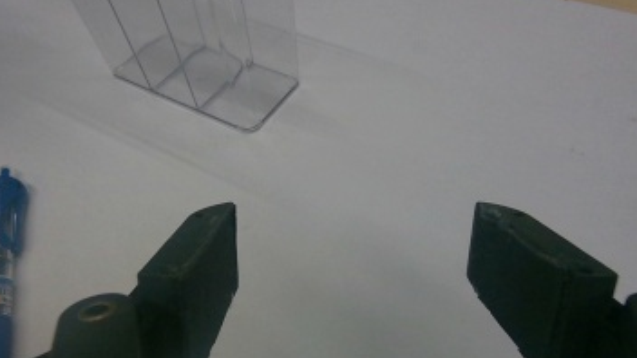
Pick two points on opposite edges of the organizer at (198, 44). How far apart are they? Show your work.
Actual size: about 13.0 cm
Opposite edges: (105, 60), (295, 60)
Size in pixels = 295 - 105 = 190 px
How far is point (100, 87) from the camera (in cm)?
27.5
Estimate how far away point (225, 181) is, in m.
0.22
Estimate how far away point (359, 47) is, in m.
0.29
